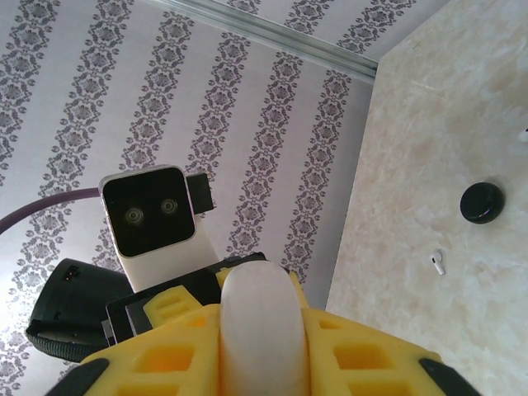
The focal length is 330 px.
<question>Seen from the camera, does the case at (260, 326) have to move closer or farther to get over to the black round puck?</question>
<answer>farther</answer>
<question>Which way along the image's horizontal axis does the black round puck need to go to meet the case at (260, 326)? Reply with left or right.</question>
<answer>left</answer>
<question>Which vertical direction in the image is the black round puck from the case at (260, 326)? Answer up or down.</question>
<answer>up</answer>
